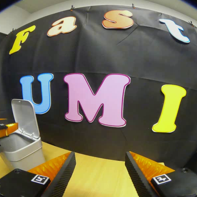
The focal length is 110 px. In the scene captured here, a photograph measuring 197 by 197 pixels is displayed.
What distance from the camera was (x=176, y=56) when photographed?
15.94 inches

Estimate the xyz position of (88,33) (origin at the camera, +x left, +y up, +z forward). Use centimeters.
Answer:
(5.5, 42.6, 49.3)

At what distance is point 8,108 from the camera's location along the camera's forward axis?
715 mm

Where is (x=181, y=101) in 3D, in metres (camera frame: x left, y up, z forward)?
(-0.445, -0.003, 0.430)

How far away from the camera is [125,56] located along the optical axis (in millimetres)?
473

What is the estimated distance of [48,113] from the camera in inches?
25.05

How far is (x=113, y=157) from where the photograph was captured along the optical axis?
603 mm

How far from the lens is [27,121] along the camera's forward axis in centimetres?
39.1

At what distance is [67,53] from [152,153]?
0.864m

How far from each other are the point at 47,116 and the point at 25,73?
1.337ft

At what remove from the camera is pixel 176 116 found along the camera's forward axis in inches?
17.64

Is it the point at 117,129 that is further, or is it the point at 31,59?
the point at 31,59

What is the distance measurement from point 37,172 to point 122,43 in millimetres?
605

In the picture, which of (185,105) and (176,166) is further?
(176,166)

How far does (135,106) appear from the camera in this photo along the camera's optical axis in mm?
496

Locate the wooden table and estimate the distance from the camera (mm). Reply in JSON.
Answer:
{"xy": [96, 185], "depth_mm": 353}

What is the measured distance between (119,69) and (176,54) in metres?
0.350
